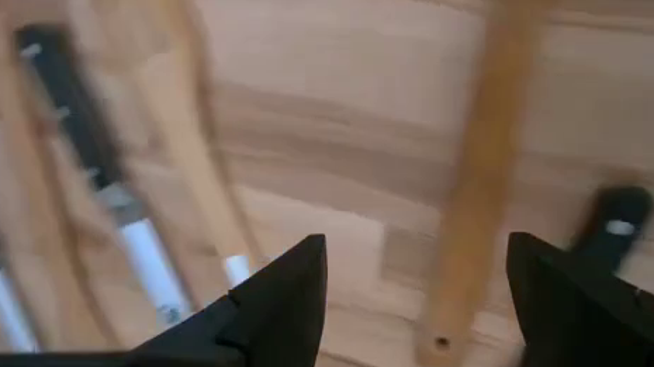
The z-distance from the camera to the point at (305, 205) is 24.0 cm.
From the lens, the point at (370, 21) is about 19.5 cm away.
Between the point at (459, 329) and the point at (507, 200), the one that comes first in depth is the point at (507, 200).
